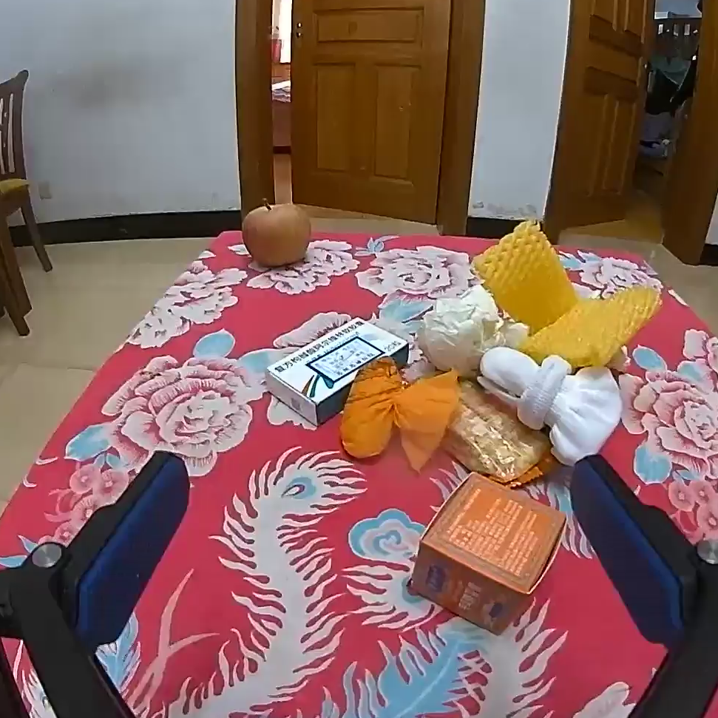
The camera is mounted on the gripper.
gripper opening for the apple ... 6.8 cm
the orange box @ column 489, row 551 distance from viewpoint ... 15.3 cm
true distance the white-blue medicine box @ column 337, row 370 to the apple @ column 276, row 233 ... 20.1 cm
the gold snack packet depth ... 23.9 cm
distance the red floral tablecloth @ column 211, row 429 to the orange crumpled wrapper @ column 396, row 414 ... 11.4 cm
